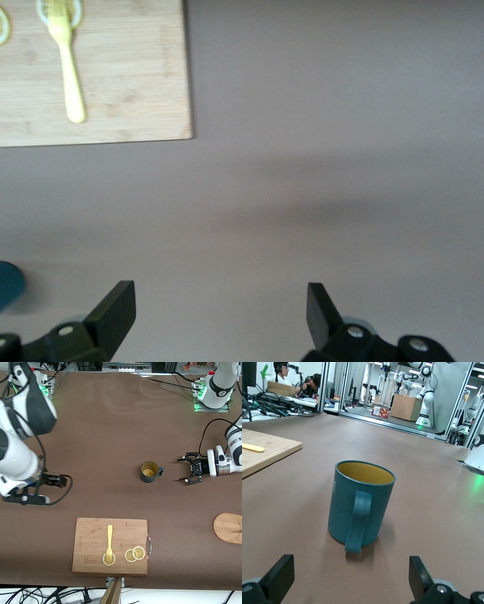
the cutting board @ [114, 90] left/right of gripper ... left
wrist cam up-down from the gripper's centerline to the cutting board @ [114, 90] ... up 16.2 cm
